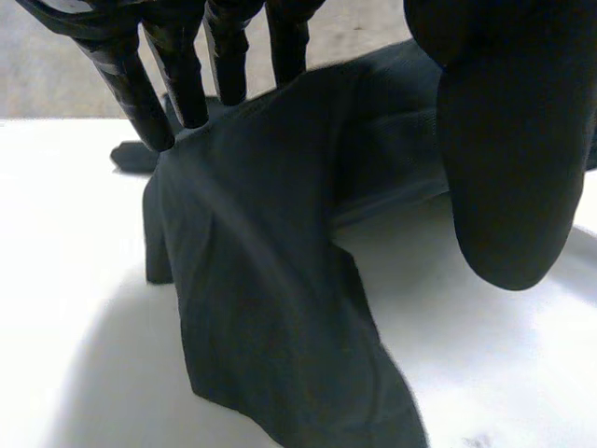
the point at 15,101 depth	0.626 m.
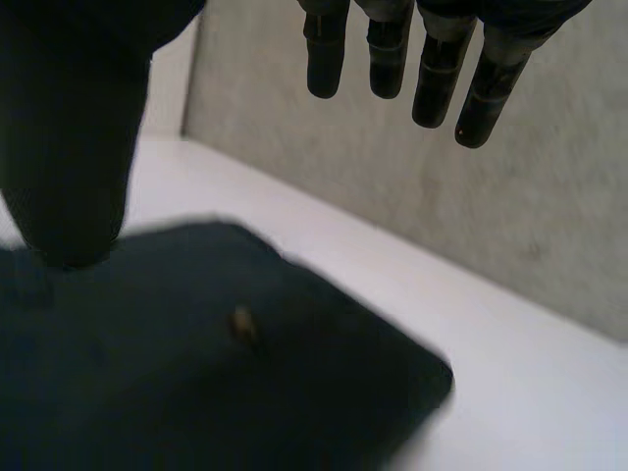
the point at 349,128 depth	0.663 m.
